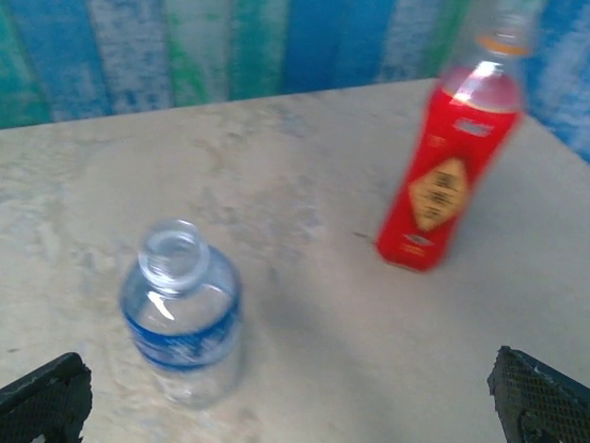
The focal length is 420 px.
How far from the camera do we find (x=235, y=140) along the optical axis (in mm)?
493

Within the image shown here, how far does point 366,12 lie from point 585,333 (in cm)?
48.1

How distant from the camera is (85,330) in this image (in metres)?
0.318

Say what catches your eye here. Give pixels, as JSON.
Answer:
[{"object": "uncapped clear bottle", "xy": [179, 309]}]

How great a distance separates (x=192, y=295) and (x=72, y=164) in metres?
0.316

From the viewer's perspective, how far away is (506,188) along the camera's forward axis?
0.487 m

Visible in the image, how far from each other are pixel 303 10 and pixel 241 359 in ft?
1.509

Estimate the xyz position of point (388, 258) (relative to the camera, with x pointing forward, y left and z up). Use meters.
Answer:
(0.386, -0.086, -0.034)

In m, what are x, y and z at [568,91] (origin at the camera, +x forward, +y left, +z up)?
(0.562, -0.362, 0.172)

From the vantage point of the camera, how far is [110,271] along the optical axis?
14.01 inches

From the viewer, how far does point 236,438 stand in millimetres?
279

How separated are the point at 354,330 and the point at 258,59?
41.4 cm

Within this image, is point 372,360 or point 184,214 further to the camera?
point 184,214

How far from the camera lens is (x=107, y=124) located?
48.9 centimetres

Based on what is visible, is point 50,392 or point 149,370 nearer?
point 50,392

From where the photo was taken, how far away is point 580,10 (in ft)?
1.748

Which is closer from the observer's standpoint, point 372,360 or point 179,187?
point 372,360

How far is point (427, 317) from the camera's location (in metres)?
0.359
